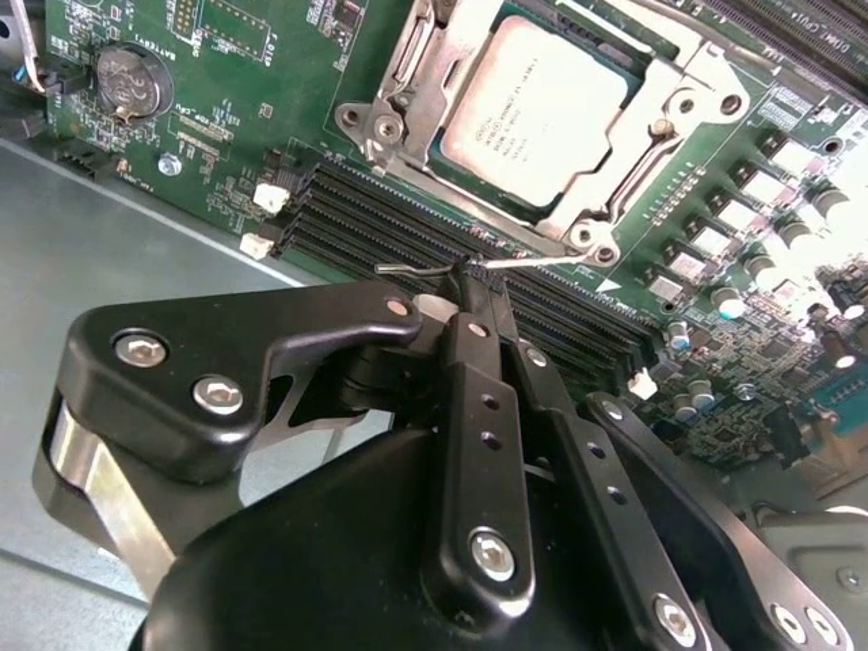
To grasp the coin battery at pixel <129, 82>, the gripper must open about 2.4 centimetres.
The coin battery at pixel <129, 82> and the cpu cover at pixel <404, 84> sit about 8.7 centimetres from each other.
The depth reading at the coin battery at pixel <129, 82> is 16.5 centimetres.
